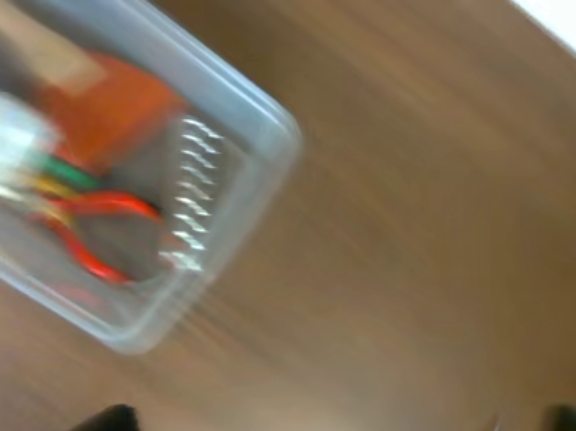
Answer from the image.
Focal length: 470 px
After the wrist spins the camera 180 degrees about its viewing axis, where does the wooden handle at x=56, y=59 appear, right or left?
=> Right.
Should someone behind the camera, looking the same way, grab the wooden handle at x=56, y=59 with their right or left hand to avoid reaching across their body?
=> Left.
